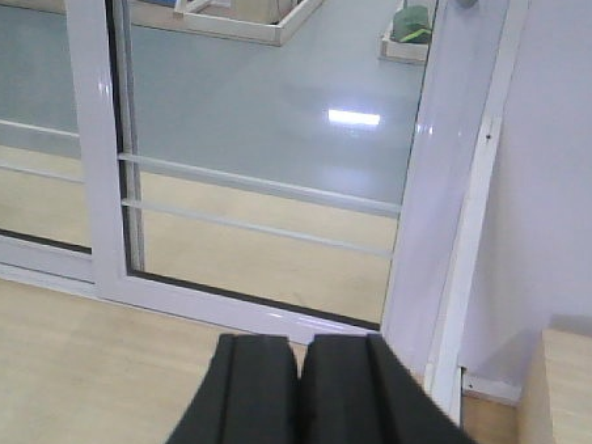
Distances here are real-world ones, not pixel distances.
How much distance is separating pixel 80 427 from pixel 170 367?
20.8 centimetres

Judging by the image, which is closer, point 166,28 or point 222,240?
point 166,28

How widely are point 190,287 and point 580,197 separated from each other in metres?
0.808

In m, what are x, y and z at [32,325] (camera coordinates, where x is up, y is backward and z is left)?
(-0.222, -1.408, 0.568)

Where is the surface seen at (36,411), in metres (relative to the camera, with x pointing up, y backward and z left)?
(-0.350, -1.213, 0.480)

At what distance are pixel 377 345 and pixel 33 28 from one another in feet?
4.219

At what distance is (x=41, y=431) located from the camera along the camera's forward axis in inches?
46.37

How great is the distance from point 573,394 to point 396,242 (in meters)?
0.394

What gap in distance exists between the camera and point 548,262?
3.814 ft

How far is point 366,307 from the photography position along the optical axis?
135.8cm

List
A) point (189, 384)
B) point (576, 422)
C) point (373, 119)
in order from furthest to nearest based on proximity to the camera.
1. point (189, 384)
2. point (373, 119)
3. point (576, 422)

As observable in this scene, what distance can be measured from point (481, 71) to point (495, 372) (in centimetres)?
61.9

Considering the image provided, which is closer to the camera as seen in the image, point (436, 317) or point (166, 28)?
point (166, 28)

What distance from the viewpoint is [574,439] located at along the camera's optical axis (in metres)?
0.984

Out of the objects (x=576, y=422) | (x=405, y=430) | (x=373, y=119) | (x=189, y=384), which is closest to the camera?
(x=405, y=430)

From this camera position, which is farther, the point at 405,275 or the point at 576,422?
the point at 405,275

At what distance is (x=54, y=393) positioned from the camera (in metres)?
1.252

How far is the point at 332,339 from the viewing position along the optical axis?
0.117 m

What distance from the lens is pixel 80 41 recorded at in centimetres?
118.0

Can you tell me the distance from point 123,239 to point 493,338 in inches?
30.94

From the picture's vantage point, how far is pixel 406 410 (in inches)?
3.79

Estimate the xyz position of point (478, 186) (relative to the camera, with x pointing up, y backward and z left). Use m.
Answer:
(0.059, -1.063, -0.300)

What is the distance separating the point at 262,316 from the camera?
140.5cm
